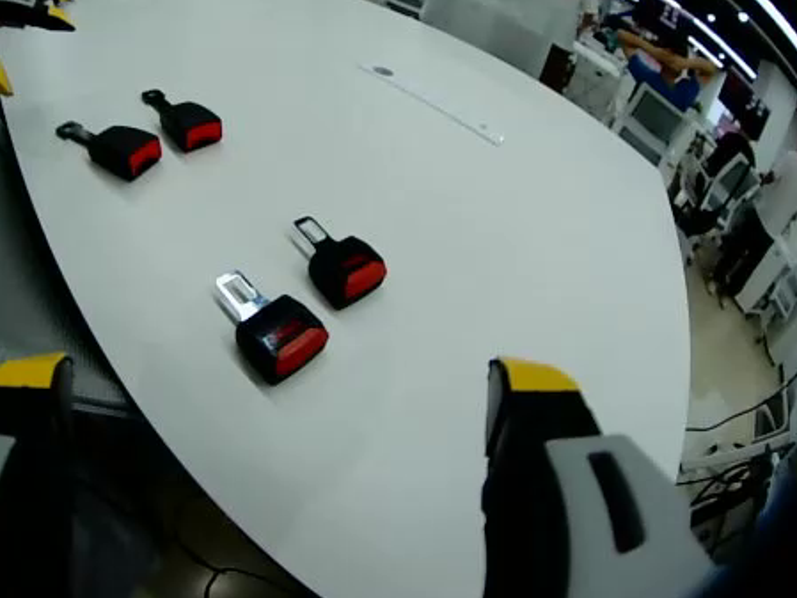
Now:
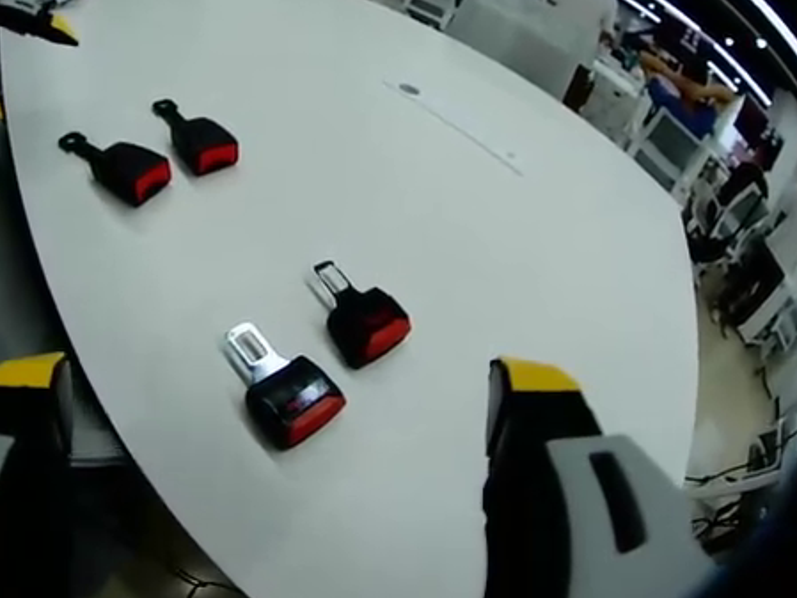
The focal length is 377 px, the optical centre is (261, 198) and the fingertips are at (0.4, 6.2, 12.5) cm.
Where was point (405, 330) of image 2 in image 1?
[381, 274]
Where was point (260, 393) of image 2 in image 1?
[248, 328]
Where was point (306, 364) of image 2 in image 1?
[290, 302]
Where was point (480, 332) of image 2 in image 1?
[461, 293]
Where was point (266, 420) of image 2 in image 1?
[255, 354]
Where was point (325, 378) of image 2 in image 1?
[309, 314]
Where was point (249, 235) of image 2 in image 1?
[234, 199]
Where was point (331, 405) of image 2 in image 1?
[314, 336]
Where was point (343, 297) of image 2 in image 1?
[321, 245]
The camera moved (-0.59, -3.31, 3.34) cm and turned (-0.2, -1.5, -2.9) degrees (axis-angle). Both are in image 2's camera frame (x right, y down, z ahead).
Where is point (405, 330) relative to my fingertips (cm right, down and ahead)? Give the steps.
Match in image 1: (381, 274)
Lens distortion: too large to triangulate
Depth ≈ 25.0 cm
Right of the camera ≈ 10.6 cm
Down from the camera ≈ 9.7 cm
Offset = (right, down, depth) - fingertips = (10.6, 9.7, 25.0) - (0.4, 6.2, 12.5) = (10.2, 3.5, 12.5) cm
Is that point where the fingertips would close? no
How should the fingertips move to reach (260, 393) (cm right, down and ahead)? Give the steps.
Match in image 1: (248, 328)
Lens distortion: too large to triangulate
Depth ≈ 20.5 cm
Right of the camera ≈ -0.1 cm
Down from the camera ≈ 11.7 cm
Offset = (right, down, depth) - fingertips = (-0.1, 11.7, 20.5) - (0.4, 6.2, 12.5) = (-0.5, 5.5, 8.0) cm
Is that point where the fingertips would close? no
